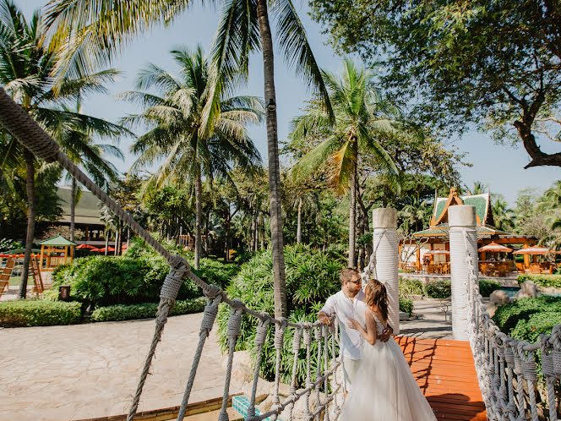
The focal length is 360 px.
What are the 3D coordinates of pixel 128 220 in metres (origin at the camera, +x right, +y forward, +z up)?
(-0.50, 1.25, -0.03)

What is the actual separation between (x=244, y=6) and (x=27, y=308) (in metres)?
10.0

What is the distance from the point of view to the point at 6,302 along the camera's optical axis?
11027 millimetres

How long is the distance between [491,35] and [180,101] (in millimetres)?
12065

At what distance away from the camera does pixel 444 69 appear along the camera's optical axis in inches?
257

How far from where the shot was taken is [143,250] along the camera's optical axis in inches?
583

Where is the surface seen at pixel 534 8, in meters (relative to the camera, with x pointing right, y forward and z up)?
(4.12, 5.39, 3.28)

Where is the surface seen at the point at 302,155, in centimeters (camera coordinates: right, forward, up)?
(99, 1547, 238)

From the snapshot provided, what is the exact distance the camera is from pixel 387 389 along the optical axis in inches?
120

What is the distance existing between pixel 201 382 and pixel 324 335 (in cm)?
370

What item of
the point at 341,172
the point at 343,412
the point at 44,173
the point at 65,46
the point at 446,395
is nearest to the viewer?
the point at 343,412

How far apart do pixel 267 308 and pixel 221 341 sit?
141 cm

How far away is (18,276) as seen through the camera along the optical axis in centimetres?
2329

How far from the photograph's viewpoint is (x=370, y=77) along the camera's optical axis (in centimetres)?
1158

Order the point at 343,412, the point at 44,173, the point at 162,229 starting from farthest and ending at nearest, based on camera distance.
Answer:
the point at 162,229, the point at 44,173, the point at 343,412

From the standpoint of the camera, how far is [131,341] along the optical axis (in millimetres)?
9152

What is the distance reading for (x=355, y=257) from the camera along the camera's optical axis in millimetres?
11897

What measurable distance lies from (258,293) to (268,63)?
164 inches

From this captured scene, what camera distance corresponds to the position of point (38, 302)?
11.1 metres

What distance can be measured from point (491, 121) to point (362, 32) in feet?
13.3

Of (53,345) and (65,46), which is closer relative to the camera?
(65,46)

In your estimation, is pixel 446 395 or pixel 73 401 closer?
pixel 446 395

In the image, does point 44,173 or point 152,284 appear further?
point 44,173
